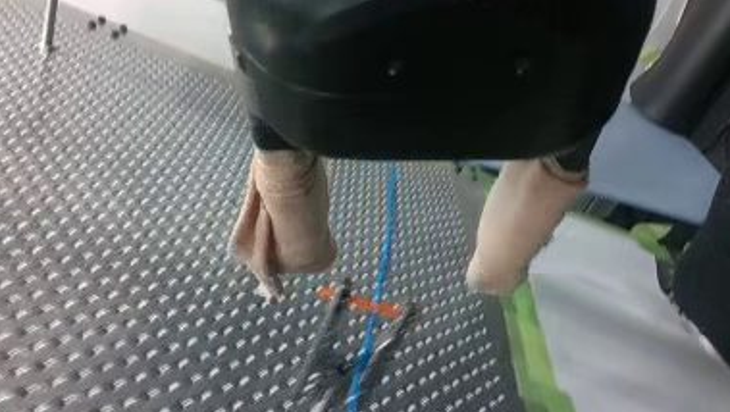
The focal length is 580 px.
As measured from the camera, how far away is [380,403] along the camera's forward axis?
16.15 inches

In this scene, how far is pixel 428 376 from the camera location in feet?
1.483

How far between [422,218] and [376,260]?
13.3 cm

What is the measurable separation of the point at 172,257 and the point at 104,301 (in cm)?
7.1

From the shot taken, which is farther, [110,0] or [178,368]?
[110,0]

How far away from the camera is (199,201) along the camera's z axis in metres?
0.533

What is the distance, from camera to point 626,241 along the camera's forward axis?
893 mm

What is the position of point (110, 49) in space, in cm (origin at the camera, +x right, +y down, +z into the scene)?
(-31.5, -19.4, 73.6)

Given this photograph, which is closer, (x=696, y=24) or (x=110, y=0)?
(x=110, y=0)

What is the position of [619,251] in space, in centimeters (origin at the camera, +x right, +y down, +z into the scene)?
(37.2, 6.6, 85.1)

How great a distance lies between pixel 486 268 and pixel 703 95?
1.265 m

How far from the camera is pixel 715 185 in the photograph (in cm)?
106.4

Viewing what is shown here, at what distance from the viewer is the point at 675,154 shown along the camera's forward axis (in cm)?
113.1

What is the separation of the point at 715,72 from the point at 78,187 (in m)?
1.194

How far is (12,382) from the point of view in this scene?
12.61 inches

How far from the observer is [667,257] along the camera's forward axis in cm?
90.5

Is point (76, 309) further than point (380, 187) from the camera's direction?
No
